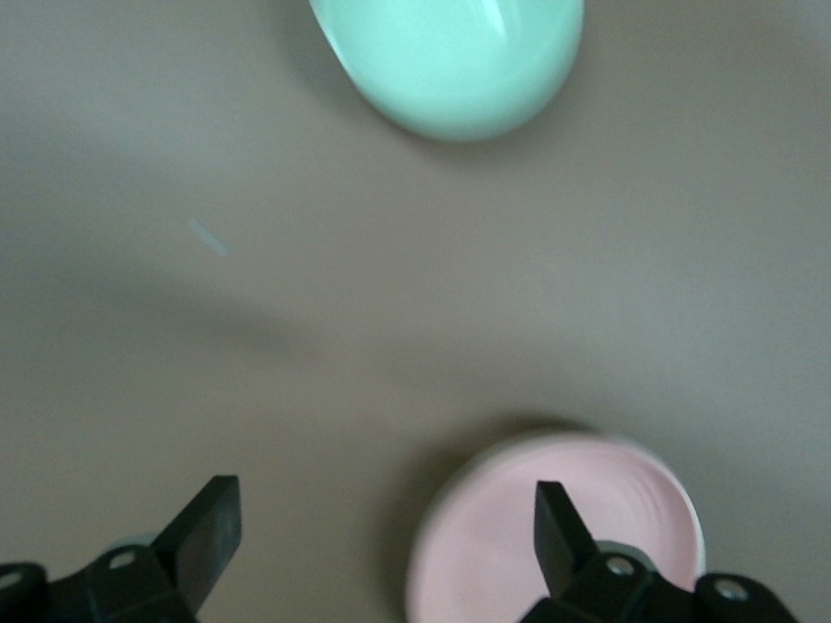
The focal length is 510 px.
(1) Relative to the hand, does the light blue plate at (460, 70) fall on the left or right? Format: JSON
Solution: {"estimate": "right"}
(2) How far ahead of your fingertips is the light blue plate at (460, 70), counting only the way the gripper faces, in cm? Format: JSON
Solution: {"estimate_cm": 14.0}
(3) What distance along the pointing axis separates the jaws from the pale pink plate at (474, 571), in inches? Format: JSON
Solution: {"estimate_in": 5.7}
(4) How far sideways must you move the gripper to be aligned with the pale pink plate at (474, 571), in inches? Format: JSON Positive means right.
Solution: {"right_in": 1.8}
